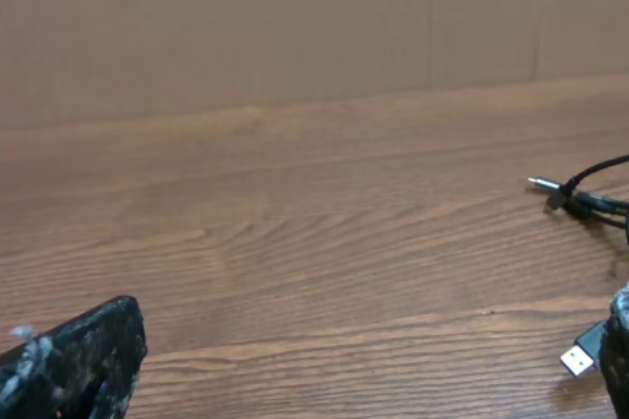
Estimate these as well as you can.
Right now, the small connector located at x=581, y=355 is 19.4 centimetres from the gripper tips.
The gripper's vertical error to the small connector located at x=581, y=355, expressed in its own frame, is 12.6 centimetres down.
